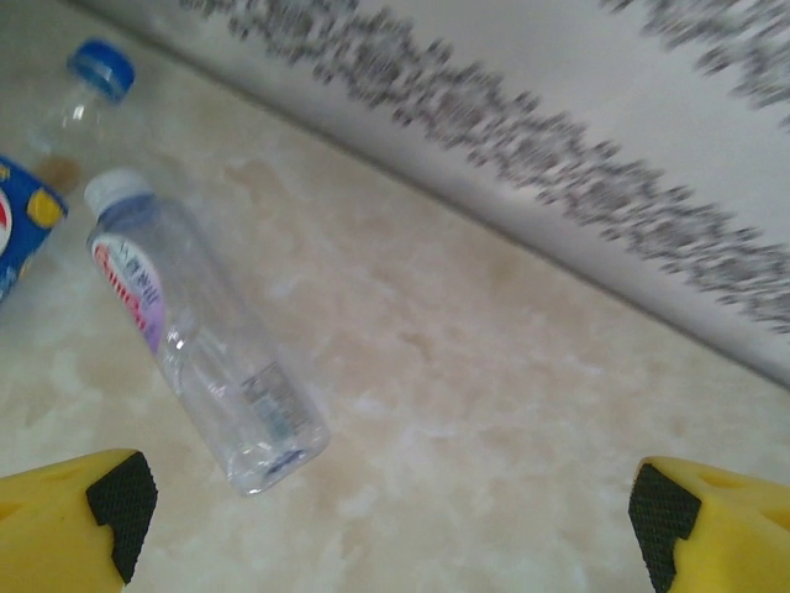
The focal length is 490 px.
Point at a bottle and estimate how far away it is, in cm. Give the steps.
Pixel: (262, 426)
Edge pixels: (104, 174), (289, 472)
Size in the image = √((289 - 104)² + (472 - 174)²) = 351 px
Actual size ≈ 18.1 cm
Depth = focal length · actual size / size in the image = 490 · 18.1 / 351 = 25.3 cm
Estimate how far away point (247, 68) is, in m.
0.336
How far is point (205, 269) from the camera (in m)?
0.263
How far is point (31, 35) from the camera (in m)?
0.304
